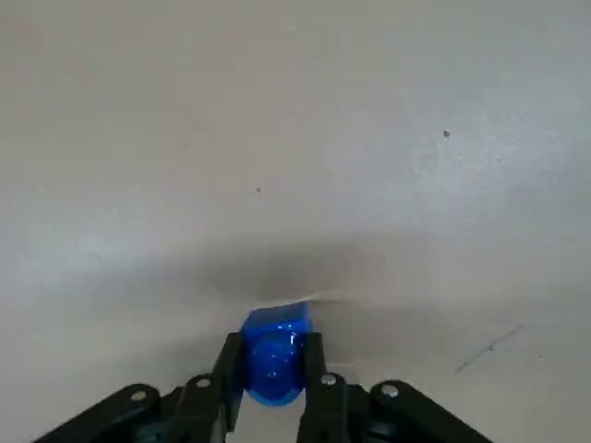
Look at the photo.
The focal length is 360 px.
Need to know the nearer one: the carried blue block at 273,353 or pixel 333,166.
carried blue block at 273,353
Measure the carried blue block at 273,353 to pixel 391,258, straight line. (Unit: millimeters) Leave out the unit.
84
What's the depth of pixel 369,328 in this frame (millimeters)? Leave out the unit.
191
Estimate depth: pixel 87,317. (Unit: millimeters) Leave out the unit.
215
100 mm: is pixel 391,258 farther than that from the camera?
Yes.
